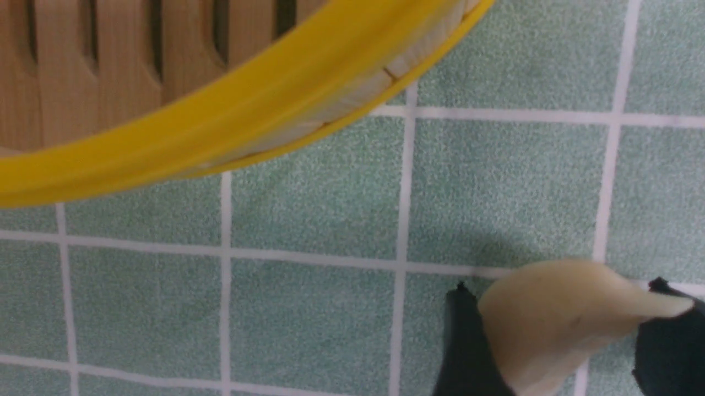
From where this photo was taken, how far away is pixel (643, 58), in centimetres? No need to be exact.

12 centimetres

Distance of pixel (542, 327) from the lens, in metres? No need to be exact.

0.11 metres

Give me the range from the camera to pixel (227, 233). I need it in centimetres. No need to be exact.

14 centimetres

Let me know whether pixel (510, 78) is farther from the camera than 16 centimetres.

no

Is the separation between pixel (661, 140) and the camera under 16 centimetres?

yes

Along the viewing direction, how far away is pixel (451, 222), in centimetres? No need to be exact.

13 centimetres

